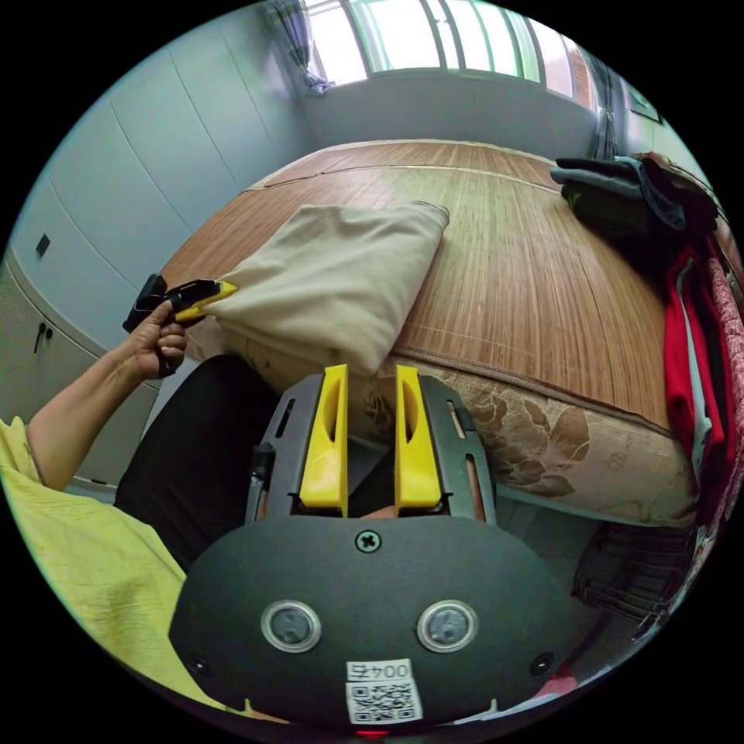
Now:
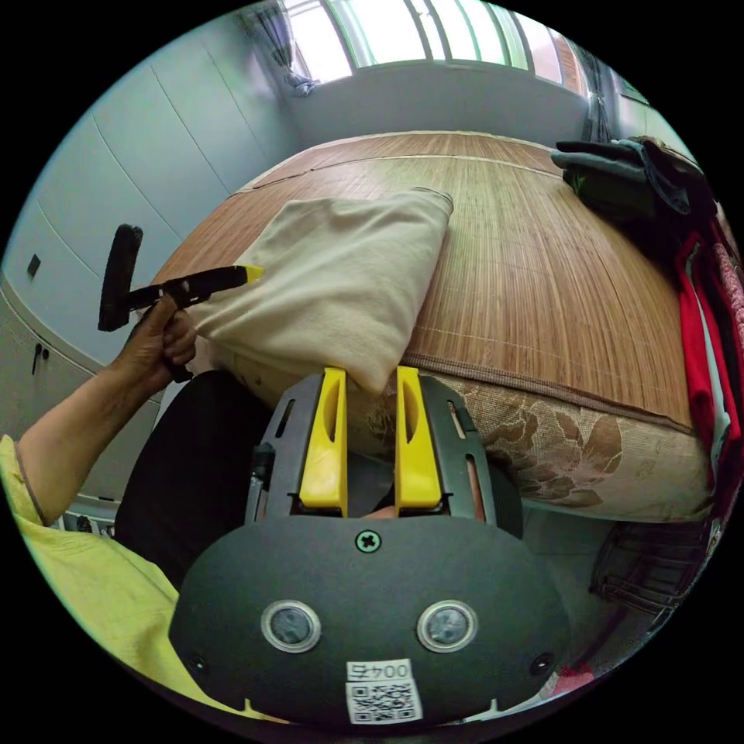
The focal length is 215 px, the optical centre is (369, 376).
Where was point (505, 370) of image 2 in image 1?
[480, 362]
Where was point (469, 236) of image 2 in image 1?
[461, 248]
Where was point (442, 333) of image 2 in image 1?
[428, 330]
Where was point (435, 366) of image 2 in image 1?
[420, 356]
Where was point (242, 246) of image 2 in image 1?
[254, 243]
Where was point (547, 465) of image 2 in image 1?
[517, 447]
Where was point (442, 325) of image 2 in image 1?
[430, 323]
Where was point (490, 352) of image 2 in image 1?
[468, 347]
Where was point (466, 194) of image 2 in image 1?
[464, 206]
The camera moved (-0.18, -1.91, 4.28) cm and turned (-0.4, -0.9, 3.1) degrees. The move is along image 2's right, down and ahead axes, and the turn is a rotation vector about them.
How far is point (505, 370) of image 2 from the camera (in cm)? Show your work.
Match in image 1: (480, 362)
Lens distortion: too large to triangulate
Depth by eye ≈ 18.8 cm
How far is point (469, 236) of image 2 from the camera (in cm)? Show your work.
Match in image 1: (461, 248)
Lens distortion: too large to triangulate
Depth by eye ≈ 28.5 cm
